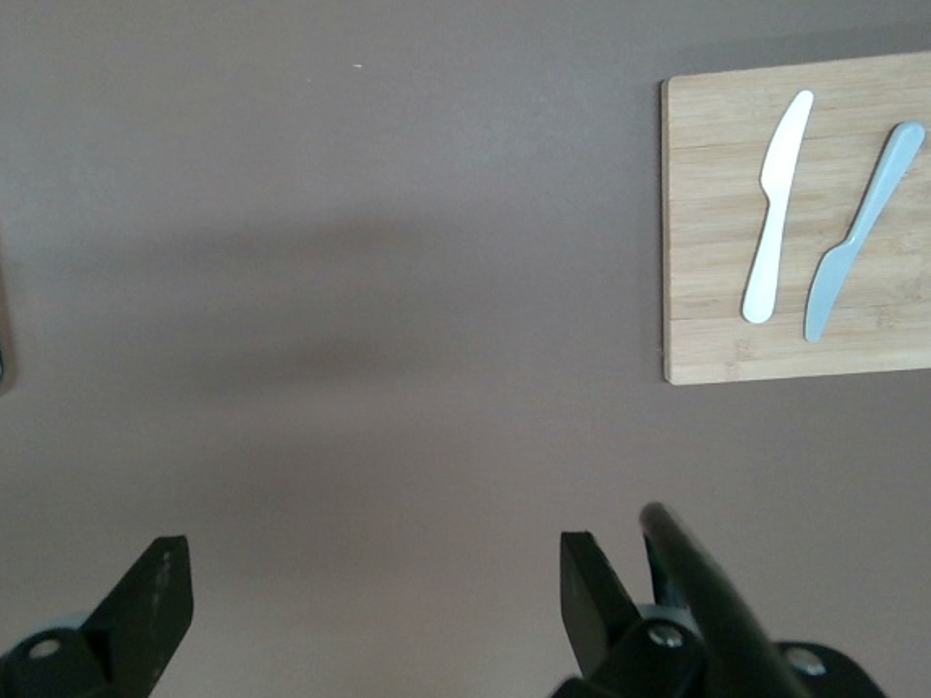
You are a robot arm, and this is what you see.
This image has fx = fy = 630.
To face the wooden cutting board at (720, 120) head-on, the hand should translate 24.1 centimeters right and 16.8 centimeters up.
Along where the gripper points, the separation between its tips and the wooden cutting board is 32.0 centimeters.
